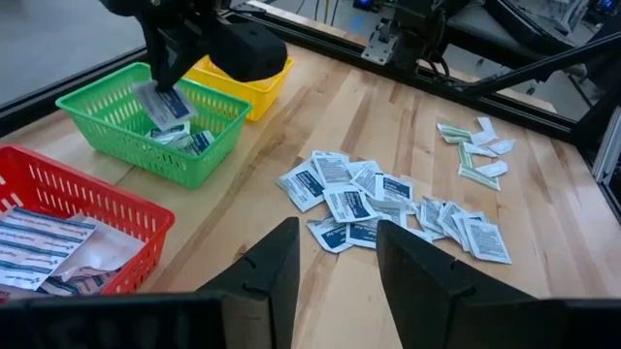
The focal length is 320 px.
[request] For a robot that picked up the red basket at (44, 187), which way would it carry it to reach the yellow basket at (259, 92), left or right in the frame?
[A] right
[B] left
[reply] [A] right
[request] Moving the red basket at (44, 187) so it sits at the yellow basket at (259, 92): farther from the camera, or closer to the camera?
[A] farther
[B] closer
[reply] [A] farther
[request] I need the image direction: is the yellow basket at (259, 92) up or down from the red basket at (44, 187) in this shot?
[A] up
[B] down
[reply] [A] up
